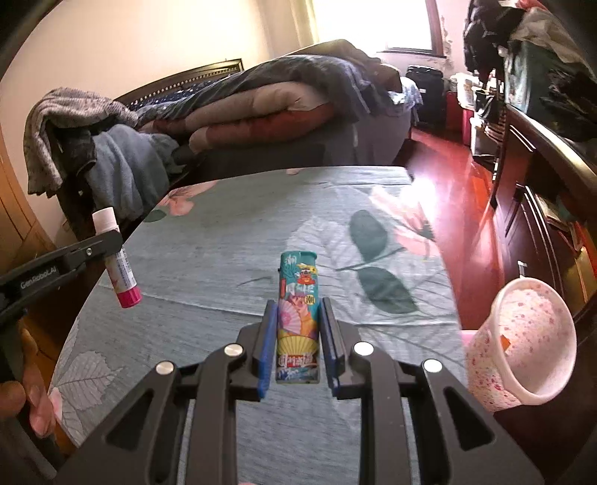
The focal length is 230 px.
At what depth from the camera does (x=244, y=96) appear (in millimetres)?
541

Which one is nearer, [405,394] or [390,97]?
[405,394]

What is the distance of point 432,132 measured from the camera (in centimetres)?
195.2

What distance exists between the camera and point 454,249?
2.828 ft

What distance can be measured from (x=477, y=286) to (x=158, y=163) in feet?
4.232

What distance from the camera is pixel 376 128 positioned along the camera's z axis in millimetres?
797

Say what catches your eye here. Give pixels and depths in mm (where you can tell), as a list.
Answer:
- teal printed lighter (298, 317): 116 mm
- pink speckled bin (522, 335)

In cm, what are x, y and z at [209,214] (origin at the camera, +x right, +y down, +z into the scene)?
(-15.7, -5.8, 37.7)

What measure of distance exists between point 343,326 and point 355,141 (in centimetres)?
56.7

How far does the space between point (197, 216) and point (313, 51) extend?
0.602m

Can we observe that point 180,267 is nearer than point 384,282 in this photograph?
No

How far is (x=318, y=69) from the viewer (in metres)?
0.422

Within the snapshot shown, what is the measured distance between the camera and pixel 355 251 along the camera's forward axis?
0.260 m

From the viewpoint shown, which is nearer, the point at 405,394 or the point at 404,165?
the point at 405,394

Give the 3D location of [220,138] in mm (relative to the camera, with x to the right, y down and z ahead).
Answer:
(-260, -358, 661)

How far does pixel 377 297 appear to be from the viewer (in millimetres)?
212

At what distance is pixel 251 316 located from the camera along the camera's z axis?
219 millimetres

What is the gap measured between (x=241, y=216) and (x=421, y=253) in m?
0.264
